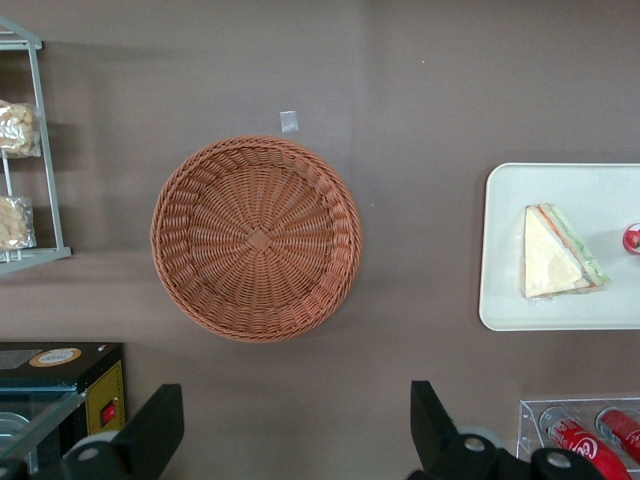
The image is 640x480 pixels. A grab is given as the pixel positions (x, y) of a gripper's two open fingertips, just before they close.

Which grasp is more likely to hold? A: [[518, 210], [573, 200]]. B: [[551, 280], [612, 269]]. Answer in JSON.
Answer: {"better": "B", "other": "slips"}

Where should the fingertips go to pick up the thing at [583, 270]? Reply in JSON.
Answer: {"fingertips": [[586, 235], [588, 296]]}

